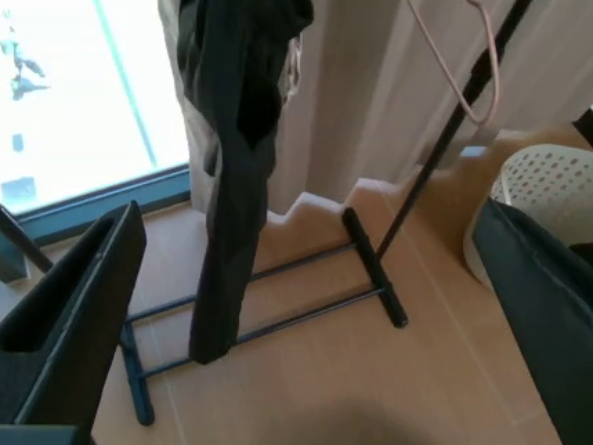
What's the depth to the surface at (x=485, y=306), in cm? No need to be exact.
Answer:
about 136 cm
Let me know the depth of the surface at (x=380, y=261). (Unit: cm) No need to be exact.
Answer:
about 140 cm
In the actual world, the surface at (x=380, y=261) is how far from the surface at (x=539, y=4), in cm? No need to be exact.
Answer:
about 77 cm
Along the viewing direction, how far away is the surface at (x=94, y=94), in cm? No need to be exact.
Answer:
about 111 cm
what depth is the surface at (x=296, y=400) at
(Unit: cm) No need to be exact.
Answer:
about 120 cm
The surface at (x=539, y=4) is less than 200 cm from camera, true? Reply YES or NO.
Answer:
YES
